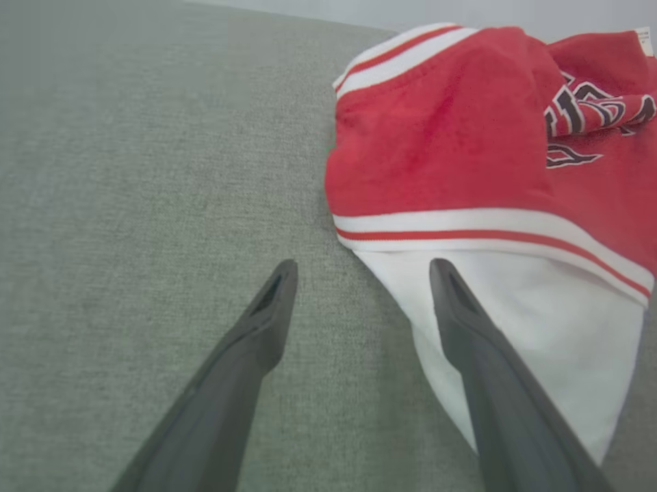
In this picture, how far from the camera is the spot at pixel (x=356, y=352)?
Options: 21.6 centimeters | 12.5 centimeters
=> 12.5 centimeters
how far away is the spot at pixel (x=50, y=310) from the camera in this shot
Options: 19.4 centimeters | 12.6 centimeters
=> 12.6 centimeters
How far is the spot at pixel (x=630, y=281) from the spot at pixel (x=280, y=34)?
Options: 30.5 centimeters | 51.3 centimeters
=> 30.5 centimeters
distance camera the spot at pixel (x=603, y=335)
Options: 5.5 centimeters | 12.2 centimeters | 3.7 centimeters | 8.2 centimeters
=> 12.2 centimeters
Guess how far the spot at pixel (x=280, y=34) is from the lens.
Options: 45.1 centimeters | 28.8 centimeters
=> 28.8 centimeters
